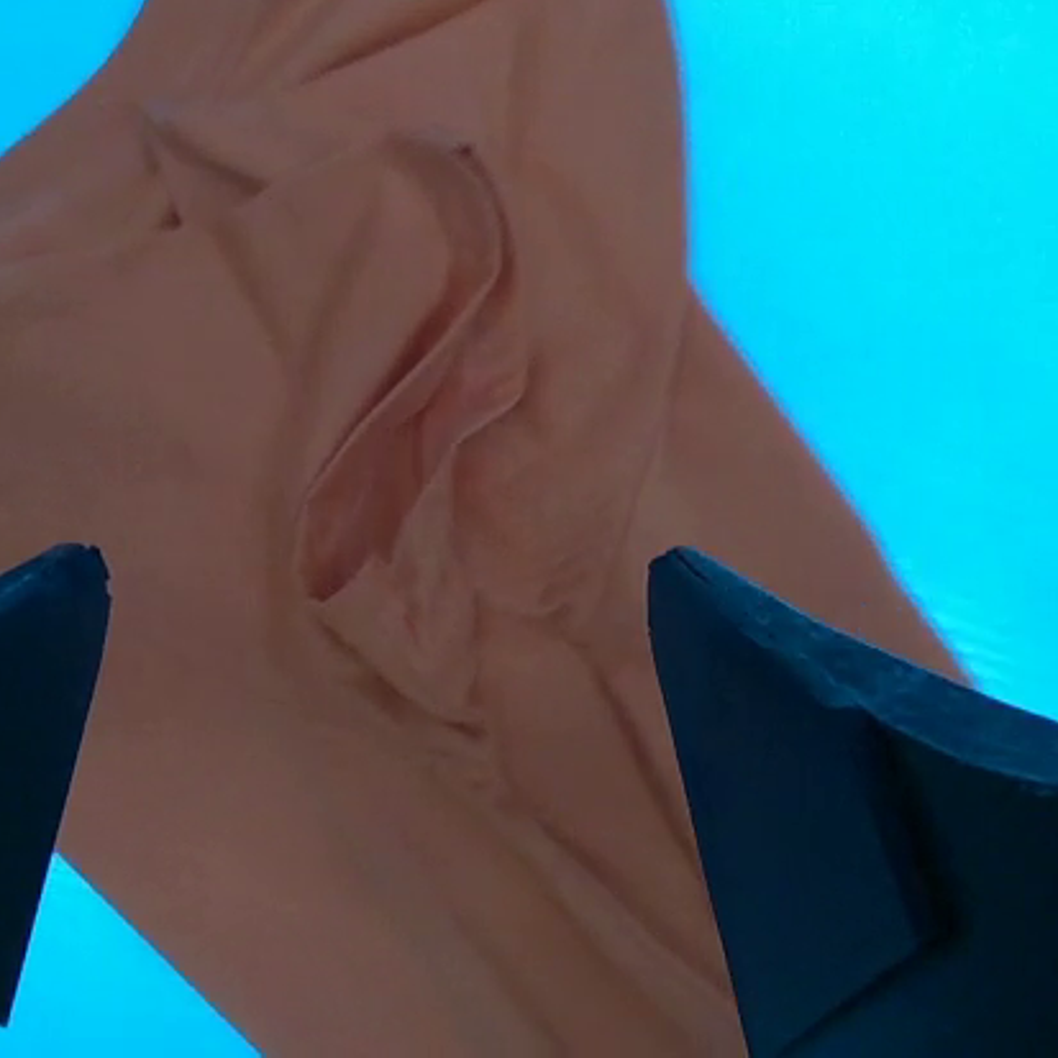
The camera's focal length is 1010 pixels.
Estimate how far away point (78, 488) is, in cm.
27.7
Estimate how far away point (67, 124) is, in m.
0.286
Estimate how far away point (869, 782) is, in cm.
7.9
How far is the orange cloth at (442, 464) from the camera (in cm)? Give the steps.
Real span ≈ 25.1 cm
Endpoints: (87, 871), (681, 193)
Span in the image = √((681 - 87)² + (871 - 193)²) = 901 px
Distance = focal length · real span / span in the image = 1010 · 25.1 / 901 = 28.1 cm
